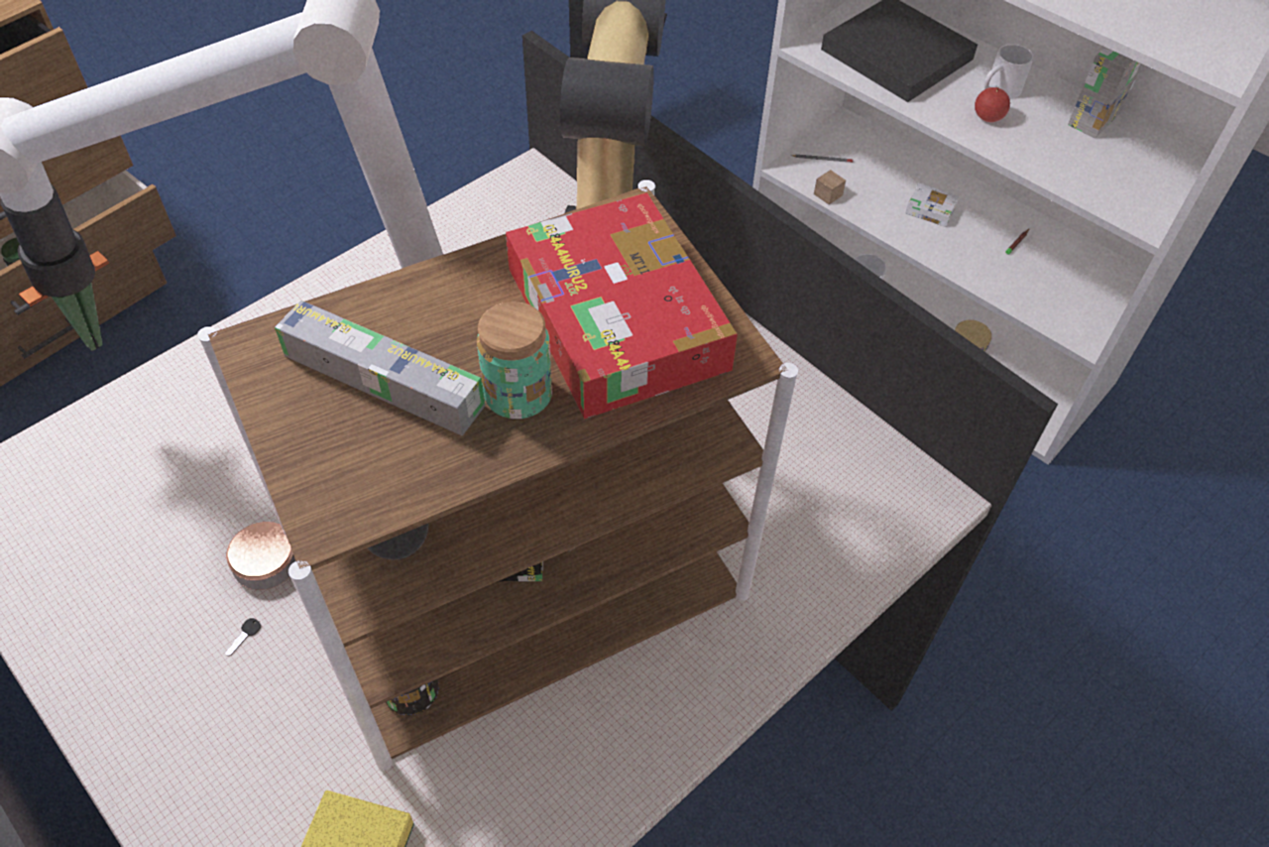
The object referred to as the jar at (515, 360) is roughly one hundred seven millimetres long.
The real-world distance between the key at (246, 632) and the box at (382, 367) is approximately five hundred forty-eight millimetres.
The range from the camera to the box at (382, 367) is one thousand thirteen millimetres.
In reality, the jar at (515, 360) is sixty millimetres wide.
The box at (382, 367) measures fifty-four millimetres across.
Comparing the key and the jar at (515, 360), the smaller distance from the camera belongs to the jar.
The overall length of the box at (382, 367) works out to two hundred six millimetres.
